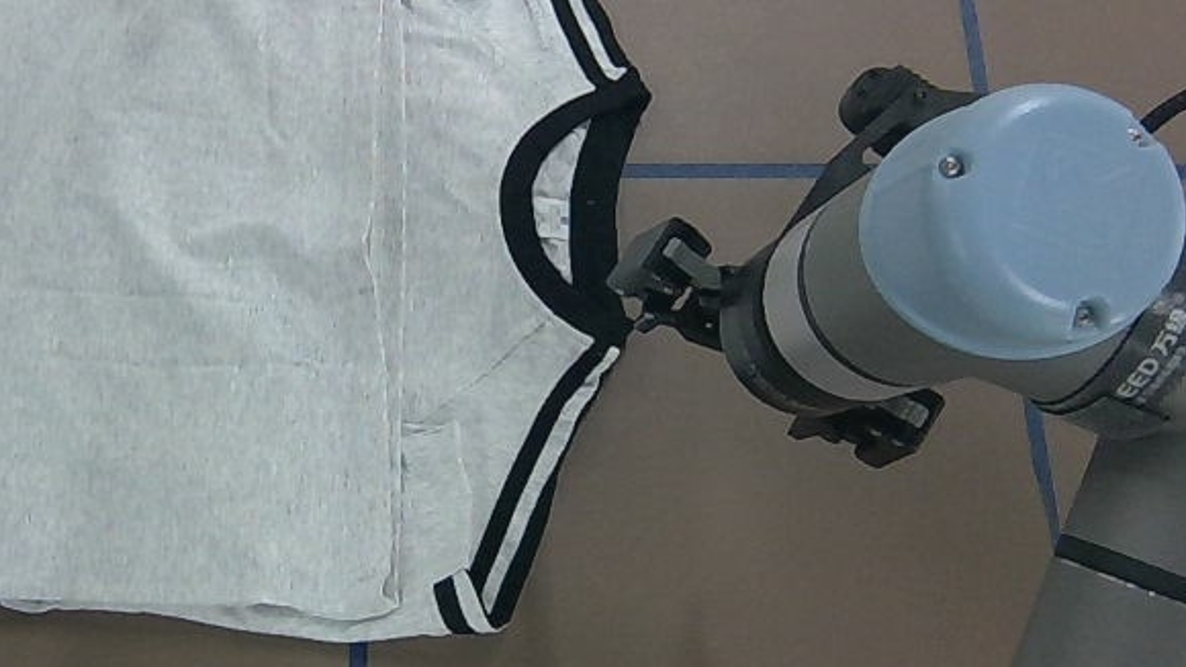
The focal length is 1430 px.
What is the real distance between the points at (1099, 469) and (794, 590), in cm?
37.1
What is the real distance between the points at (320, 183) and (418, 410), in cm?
15.9
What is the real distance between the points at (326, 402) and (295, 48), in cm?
24.4
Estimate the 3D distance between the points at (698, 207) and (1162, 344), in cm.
48.7
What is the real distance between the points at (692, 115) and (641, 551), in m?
0.287
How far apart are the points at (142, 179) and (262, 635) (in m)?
0.292
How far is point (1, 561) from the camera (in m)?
0.794
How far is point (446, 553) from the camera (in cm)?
79.2
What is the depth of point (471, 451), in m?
0.823
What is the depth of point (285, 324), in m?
0.854
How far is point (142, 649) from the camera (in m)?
0.793
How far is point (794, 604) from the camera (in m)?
0.805
